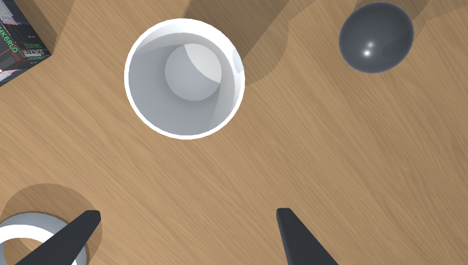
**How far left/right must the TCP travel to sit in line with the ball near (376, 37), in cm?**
Around 13.8 cm to the right.

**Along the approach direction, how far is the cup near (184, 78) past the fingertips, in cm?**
Estimated 19.8 cm.

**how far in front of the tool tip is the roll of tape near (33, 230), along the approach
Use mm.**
166 mm more.

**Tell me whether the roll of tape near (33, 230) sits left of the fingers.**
Yes

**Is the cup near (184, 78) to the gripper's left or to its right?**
For the cup near (184, 78), it's left.

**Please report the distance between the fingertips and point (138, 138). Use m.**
0.215 m from the fingertips.

